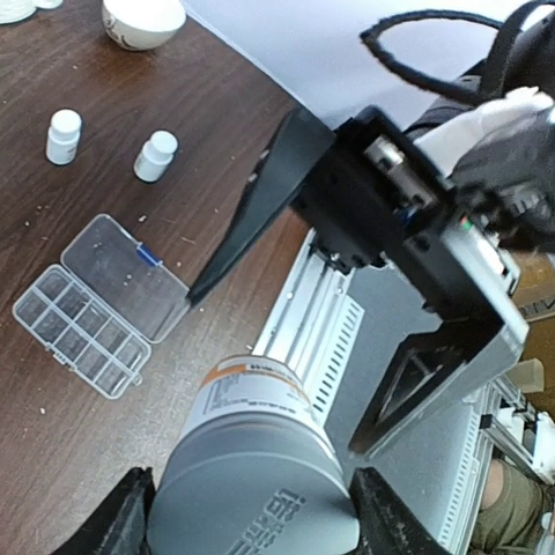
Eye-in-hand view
Aiming the tool tip at the white bottle seen at (x=64, y=135) without moving forward requires 183mm left and 87mm up.
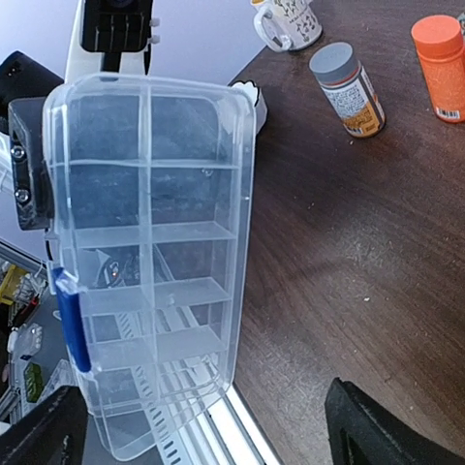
Aiming the tool tip at the orange-capped bottle without moving forward requires 210mm right and 162mm up.
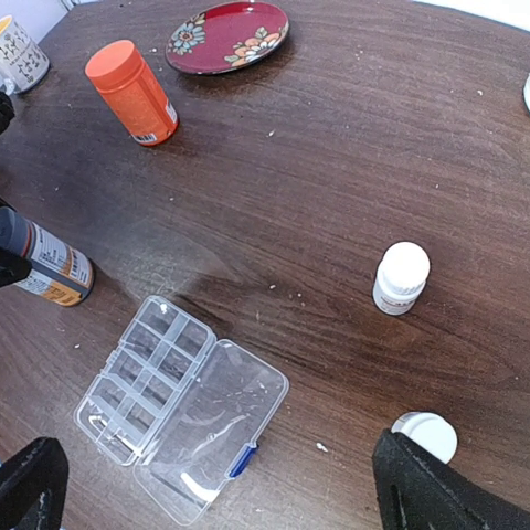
Aiming the tool tip at the cap seen at (x=403, y=269) without moving forward requires 109mm right and 3mm up.
